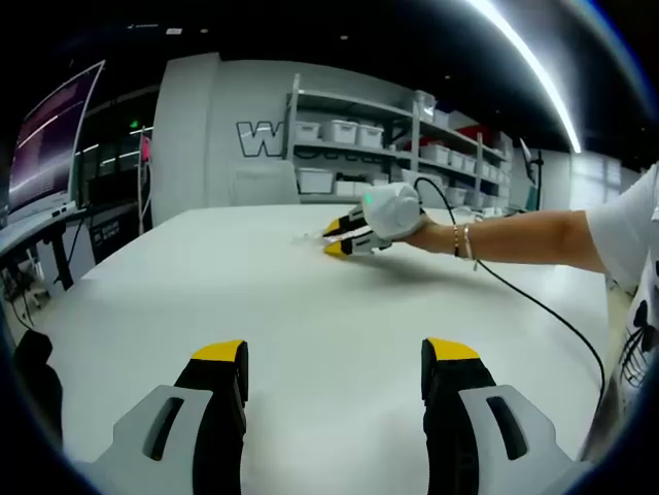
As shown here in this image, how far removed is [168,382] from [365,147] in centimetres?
236.2

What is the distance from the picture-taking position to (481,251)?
0.29 m

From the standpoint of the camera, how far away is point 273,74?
7.168 ft

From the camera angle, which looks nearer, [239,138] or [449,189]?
[239,138]

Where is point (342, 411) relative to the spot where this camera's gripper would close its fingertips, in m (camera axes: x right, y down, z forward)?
(0.008, 0.071, 0.006)

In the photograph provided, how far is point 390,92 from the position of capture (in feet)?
8.71

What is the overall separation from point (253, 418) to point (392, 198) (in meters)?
0.29

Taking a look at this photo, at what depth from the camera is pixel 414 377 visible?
0.16 meters

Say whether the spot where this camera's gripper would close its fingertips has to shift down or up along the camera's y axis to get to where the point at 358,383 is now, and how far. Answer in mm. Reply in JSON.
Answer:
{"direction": "down", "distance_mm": 62}

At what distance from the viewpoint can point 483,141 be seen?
3.23 m

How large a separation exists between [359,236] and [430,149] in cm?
295.0

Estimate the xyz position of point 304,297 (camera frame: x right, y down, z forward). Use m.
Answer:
(-0.041, 0.065, 0.290)

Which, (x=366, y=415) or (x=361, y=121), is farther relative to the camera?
(x=361, y=121)

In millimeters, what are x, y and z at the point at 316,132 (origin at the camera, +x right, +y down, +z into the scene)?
(-185, -1214, 2041)

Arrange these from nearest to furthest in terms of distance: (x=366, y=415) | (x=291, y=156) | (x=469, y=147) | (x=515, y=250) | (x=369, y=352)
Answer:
(x=366, y=415) < (x=369, y=352) < (x=515, y=250) < (x=291, y=156) < (x=469, y=147)

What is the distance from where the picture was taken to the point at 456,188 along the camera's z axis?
303.3 centimetres

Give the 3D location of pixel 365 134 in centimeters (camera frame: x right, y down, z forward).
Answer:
(32.1, -120.5, 205.9)

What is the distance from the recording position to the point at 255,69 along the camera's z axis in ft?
6.87

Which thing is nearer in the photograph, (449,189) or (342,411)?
(342,411)

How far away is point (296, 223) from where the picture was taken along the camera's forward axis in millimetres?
701

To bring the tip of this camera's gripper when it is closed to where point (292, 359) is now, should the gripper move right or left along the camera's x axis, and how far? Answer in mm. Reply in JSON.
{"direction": "left", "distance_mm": 36}

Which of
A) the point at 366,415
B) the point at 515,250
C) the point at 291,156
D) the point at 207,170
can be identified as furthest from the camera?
the point at 207,170

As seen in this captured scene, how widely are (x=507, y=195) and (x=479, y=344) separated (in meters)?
5.04

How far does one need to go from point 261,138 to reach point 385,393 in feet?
9.56

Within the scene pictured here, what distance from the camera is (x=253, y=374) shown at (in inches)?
6.17

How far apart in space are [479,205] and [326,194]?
2.68 metres

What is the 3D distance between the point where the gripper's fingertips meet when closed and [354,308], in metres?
0.15
